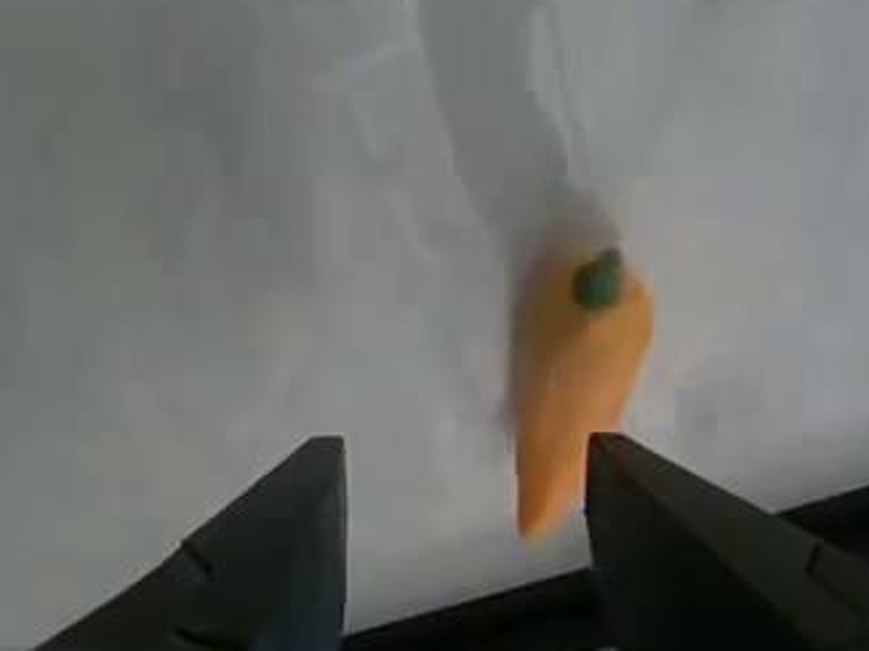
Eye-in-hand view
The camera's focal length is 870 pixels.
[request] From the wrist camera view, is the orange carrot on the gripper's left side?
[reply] Nope.
